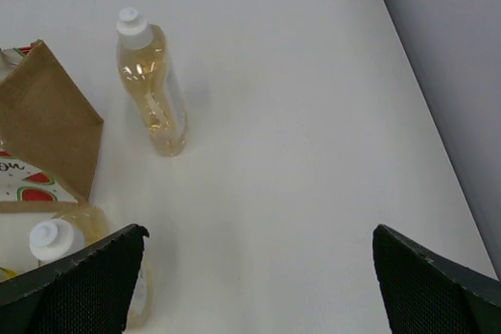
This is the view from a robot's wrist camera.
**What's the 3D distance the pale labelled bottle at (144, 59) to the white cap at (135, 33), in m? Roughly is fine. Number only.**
0.03

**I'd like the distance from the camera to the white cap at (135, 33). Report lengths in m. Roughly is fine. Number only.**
0.35

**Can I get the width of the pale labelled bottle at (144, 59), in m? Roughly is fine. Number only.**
0.05

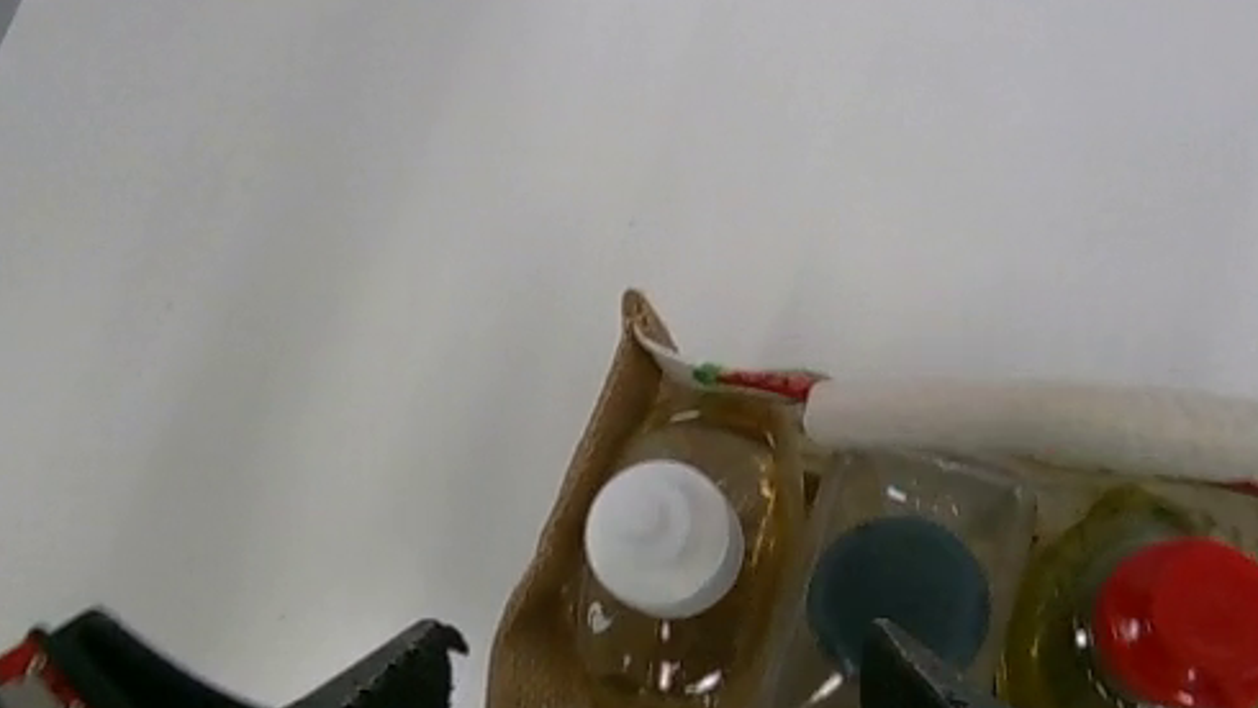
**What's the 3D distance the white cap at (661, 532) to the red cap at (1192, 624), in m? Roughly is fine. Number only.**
0.09

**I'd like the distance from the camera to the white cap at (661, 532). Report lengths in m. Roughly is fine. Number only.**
0.20

